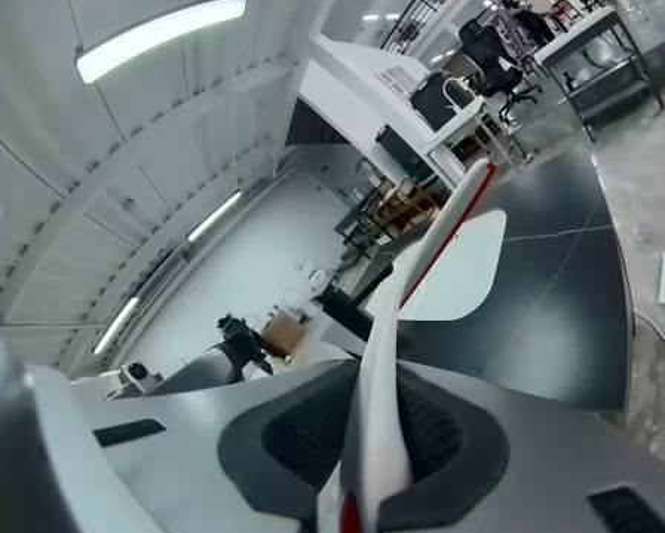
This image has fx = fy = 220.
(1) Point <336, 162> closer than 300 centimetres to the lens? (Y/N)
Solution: N
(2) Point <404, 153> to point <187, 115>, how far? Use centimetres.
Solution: 257.9 centimetres
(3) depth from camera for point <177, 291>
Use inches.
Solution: 172.0 inches
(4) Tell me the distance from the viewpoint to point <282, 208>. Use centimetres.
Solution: 517.5 centimetres
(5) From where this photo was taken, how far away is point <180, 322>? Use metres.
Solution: 4.308 metres
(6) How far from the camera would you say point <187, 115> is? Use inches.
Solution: 72.0 inches
